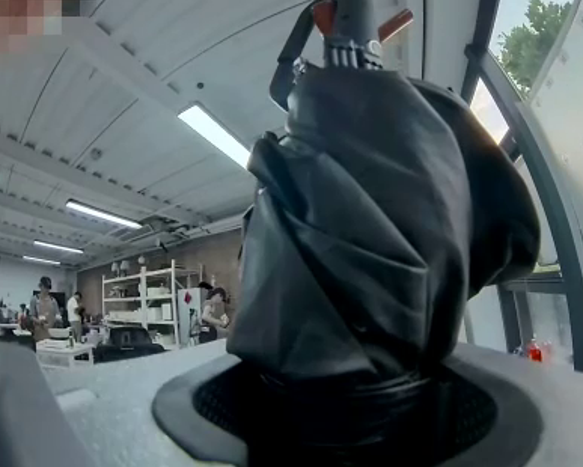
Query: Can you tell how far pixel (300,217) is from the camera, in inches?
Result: 3.2 inches
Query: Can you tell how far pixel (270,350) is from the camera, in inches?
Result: 3.2 inches
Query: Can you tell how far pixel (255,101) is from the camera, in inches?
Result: 70.4 inches
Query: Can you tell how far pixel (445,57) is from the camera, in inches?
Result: 42.0 inches
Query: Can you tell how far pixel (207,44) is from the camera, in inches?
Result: 48.9 inches
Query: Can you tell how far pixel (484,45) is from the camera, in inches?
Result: 31.7 inches
